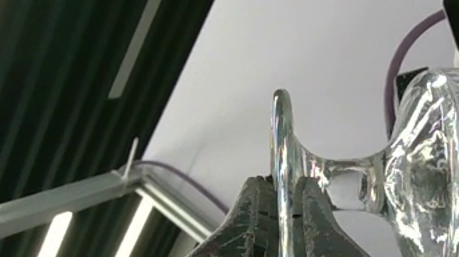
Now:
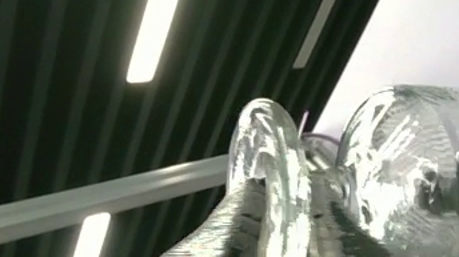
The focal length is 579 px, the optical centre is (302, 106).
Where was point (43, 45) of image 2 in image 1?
out of view
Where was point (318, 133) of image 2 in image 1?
[148, 160]
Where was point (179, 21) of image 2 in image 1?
out of view
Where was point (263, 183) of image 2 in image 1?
moved
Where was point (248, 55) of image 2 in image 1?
[59, 87]
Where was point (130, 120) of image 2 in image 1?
out of view
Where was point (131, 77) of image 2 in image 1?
out of view
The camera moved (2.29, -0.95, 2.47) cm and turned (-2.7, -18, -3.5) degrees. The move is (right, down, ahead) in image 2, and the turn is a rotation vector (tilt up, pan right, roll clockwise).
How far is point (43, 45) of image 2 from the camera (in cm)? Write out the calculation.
In image 1: out of view, so can't triangulate
Estimated depth ≈ 184.8 cm
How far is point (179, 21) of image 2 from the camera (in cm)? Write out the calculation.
In image 1: out of view, so can't triangulate
Estimated depth ≈ 213.0 cm
